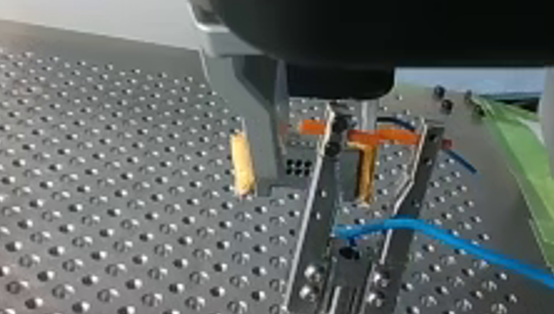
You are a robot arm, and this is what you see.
distance camera to the spot at 73,185 ... 17.7 inches
larger camera distance the spot at 88,115 or the spot at 190,280 ... the spot at 88,115
the spot at 153,165 observed depth ... 19.0 inches
the spot at 31,123 z distance from camera ... 19.9 inches
straight-line distance the spot at 66,13 to the spot at 31,123 ... 25.7 inches
distance from camera to the spot at 66,13 ... 43.9 inches
the spot at 163,38 range from camera ... 44.6 inches
